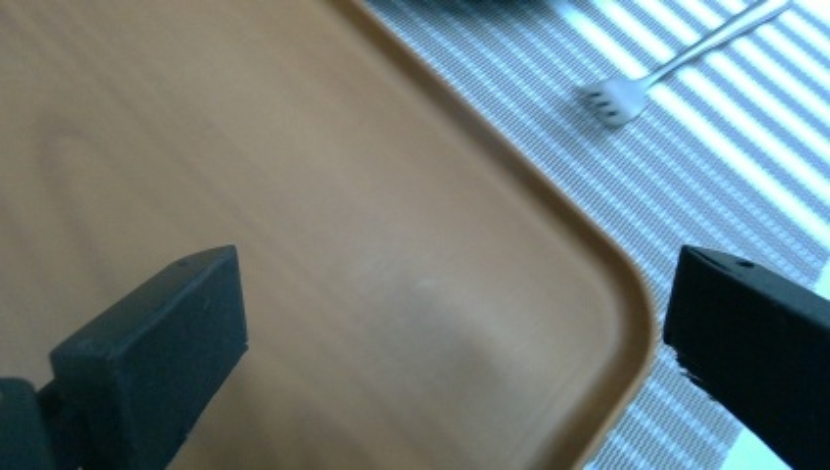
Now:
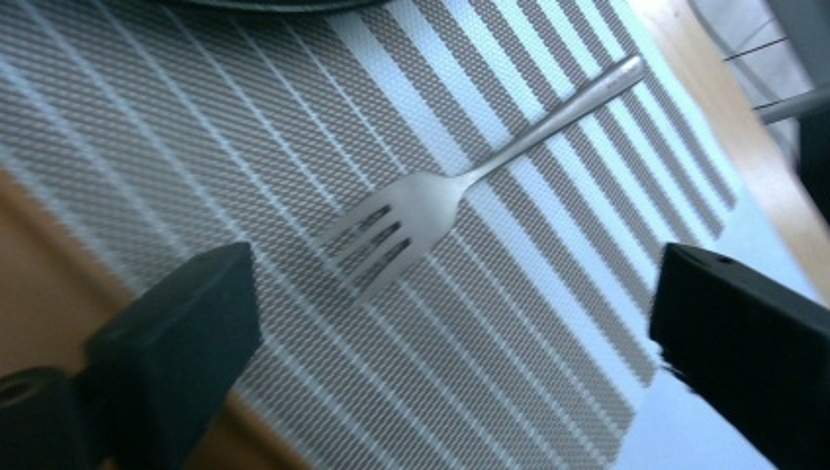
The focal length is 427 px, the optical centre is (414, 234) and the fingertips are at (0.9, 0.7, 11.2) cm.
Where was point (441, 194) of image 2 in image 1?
[631, 91]
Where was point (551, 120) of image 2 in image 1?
[705, 42]
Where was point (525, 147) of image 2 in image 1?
[688, 60]
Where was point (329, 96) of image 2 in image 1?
[552, 39]
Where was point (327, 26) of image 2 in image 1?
[545, 3]
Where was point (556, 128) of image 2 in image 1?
[711, 47]
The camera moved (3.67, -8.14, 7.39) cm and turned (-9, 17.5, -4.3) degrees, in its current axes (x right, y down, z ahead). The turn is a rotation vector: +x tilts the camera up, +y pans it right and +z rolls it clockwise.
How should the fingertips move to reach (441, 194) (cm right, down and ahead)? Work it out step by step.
In image 1: (631, 91)
Lens distortion: small
With the camera's turn undone = (631, 91) rotated by (9, -17.5, 4.3) degrees = (505, 43)
Parallax in y = 43 - 194 = -151 px
Pixels from centre = 43 - 234 = -191 px
Depth = (focal length × move down - pixels from centre × move ahead) / parallax = (427 × (-8.14) - (-191) × 7.39) / (-151) = (-3475.78 - (-1411.49)) / (-151) = -2064.29 / (-151) = 13.7 cm
Right of the camera = (x - centre x) × depth / focal length = (441 - 414) × 13.7 / 427 = 0.9 cm
Down from the camera = (y - centre y) × depth / focal length = (194 - 234) × 13.7 / 427 = -1.3 cm
From the fingertips = (right, down, depth) - fingertips = (0.9, -1.3, 13.7) - (0.9, 0.7, 11.2) = (0.0, -2.0, 2.5) cm
Between the fingers? no
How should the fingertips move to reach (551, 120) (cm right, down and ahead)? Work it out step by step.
In image 1: (705, 42)
Lens distortion: small
With the camera's turn undone = (705, 42) rotated by (9, -17.5, 4.3) degrees = (571, 8)
Parallax in y = 8 - 120 = -112 px
Pixels from centre = 8 - 234 = -226 px
Depth = (focal length × move down - pixels from centre × move ahead) / parallax = (427 × (-8.14) - (-226) × 7.39) / (-112) = (-3475.78 - (-1670.14)) / (-112) = -1805.64 / (-112) = 16.1 cm
Right of the camera = (x - centre x) × depth / focal length = (551 - 414) × 16.1 / 427 = 5.2 cm
Down from the camera = (y - centre y) × depth / focal length = (120 - 234) × 16.1 / 427 = -4.3 cm
From the fingertips = (right, down, depth) - fingertips = (5.2, -4.3, 16.1) - (0.9, 0.7, 11.2) = (4.3, -5.0, 4.9) cm
Between the fingers? no
